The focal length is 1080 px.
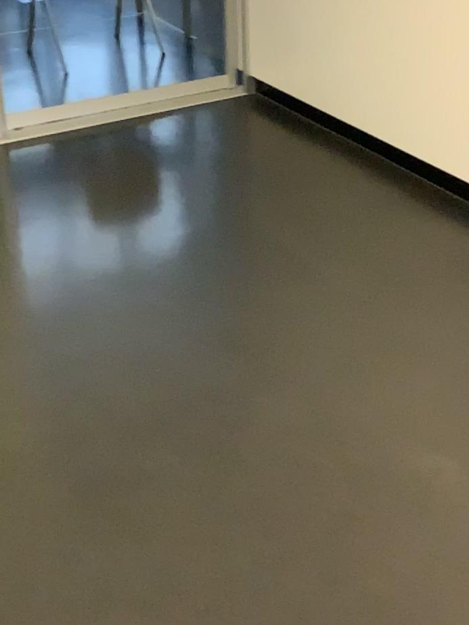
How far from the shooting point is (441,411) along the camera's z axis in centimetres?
246

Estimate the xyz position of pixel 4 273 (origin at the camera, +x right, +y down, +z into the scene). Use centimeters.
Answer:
(-65, -11, 308)

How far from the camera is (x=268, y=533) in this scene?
2.13m

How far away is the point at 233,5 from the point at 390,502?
8.67 ft

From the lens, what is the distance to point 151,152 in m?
3.88

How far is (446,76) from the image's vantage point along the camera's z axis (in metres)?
3.32

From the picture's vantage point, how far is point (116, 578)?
2039 millimetres

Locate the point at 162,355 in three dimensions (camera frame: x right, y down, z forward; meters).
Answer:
(-0.18, 0.10, 2.70)

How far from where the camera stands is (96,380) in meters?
2.61

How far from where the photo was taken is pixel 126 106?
13.9ft

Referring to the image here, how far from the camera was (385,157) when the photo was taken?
3.76 meters

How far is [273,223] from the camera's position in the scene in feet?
10.9

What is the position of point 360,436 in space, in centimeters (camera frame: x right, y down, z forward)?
(27, 26, 239)
